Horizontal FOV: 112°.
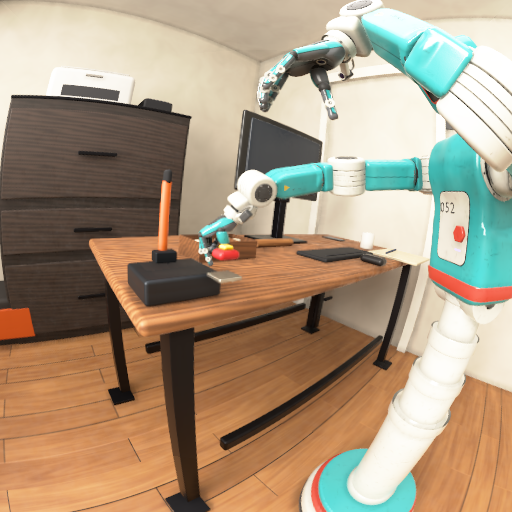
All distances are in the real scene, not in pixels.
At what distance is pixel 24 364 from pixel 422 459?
2057mm

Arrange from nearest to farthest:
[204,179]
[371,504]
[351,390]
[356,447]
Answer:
[371,504] < [356,447] < [351,390] < [204,179]

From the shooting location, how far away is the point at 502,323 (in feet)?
3.73

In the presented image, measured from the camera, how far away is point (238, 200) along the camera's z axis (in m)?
0.46

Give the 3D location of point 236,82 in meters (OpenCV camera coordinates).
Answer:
(-0.220, -1.955, 2.504)

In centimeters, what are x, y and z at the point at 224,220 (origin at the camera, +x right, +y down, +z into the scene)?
(-5.7, -6.4, 47.1)

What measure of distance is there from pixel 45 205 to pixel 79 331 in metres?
0.82

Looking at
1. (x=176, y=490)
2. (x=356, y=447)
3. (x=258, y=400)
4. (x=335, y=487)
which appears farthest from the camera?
(x=258, y=400)

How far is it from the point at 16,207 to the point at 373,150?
2.44 m

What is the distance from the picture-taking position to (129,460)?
2.253 feet

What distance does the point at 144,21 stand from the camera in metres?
1.63

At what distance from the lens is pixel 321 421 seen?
1032 millimetres

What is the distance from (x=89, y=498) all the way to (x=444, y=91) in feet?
3.96

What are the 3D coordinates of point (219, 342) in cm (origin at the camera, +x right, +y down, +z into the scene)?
(-24.3, 57.5, 166.7)

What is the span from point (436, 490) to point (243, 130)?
5.655 ft

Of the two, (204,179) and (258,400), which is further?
(204,179)

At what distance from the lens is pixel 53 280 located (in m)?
1.21

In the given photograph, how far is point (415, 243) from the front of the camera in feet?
5.33

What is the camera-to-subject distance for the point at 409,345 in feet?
5.47

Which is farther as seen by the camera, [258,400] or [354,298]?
[354,298]

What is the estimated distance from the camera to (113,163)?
1317 mm

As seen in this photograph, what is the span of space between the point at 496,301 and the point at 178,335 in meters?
0.57

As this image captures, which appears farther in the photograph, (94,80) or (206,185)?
(206,185)
